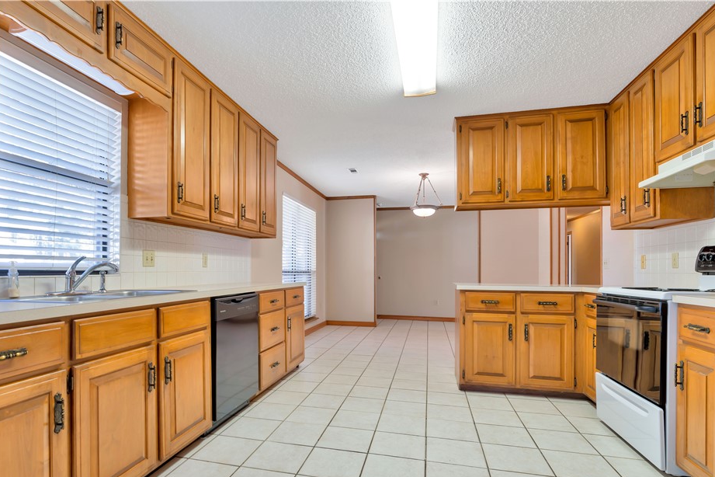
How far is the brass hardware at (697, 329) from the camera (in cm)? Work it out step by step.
Endpoints: (684, 325), (710, 332)
True size: about 11.3 cm
Apparent size = sqrt((710 - 684)^2 + (332 - 325)^2) = 27 px
Focal length: about 370 px
Distance from the camera = focal length * true size / apparent size = 370 * 11.3 / 27 = 154.9 cm
